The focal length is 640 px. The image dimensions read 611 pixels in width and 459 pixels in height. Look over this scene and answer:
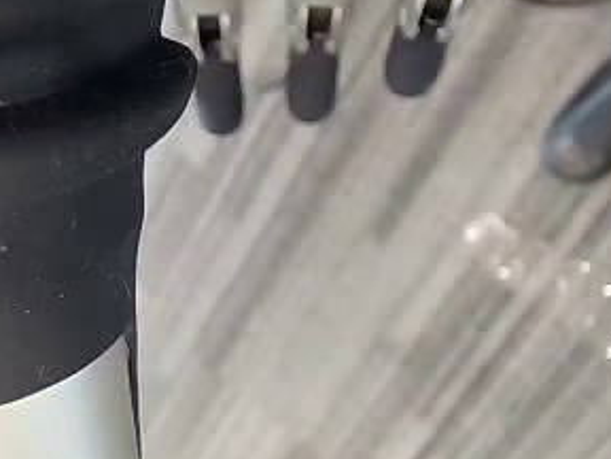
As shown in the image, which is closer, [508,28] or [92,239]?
[92,239]

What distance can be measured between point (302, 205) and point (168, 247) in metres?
0.162

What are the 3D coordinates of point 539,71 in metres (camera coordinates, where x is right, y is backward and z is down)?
(0.201, -0.550, -0.137)

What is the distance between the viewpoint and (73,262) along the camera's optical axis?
0.077 m

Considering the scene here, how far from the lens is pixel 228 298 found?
67.9cm

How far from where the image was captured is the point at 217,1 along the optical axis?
0.643 ft

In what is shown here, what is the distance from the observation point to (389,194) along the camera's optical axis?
610 millimetres

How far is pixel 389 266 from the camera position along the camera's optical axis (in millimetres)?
621

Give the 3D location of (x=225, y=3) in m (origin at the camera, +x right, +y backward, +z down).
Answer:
(-0.026, -0.205, -0.074)

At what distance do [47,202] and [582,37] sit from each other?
1.821ft

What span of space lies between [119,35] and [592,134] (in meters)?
0.546

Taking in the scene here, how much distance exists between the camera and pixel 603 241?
0.558 m

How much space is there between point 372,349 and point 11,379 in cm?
57.3

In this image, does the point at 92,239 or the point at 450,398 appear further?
the point at 450,398

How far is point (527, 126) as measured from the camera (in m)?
0.562

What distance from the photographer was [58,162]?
66mm

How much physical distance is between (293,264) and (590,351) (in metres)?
0.280

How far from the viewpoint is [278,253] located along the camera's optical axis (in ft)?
2.145

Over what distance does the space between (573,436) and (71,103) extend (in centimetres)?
62.2

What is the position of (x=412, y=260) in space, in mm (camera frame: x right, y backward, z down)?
(101, -613, 28)
